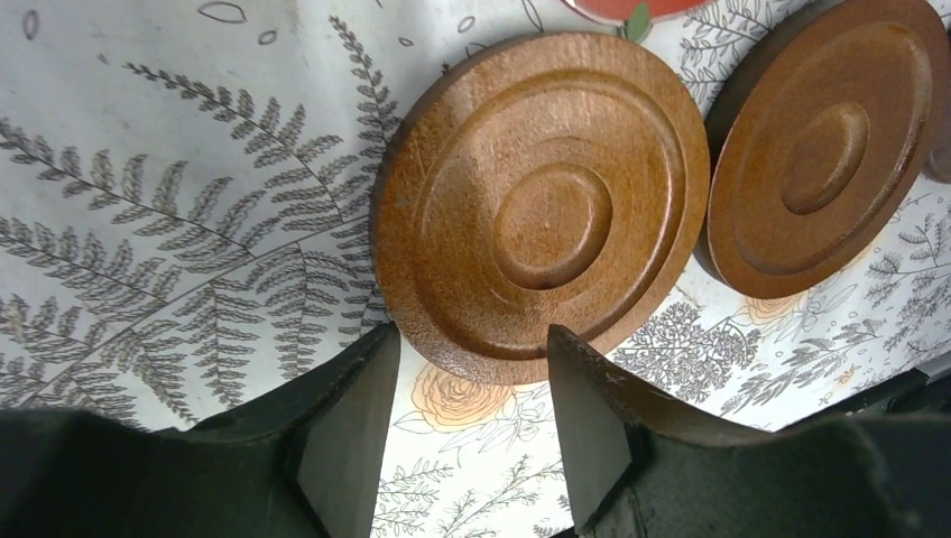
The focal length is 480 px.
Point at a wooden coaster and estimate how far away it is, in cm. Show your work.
Pixel: (539, 196)
Opposite edges: (467, 377), (610, 36)
Size in the image = sqrt((610 - 467)^2 + (377 - 36)^2) = 370 px
Actual size ≈ 10.7 cm
Depth = focal length * actual size / size in the image = 480 * 10.7 / 370 = 13.9 cm
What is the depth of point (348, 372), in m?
0.100
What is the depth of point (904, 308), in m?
0.260
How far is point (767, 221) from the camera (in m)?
0.178
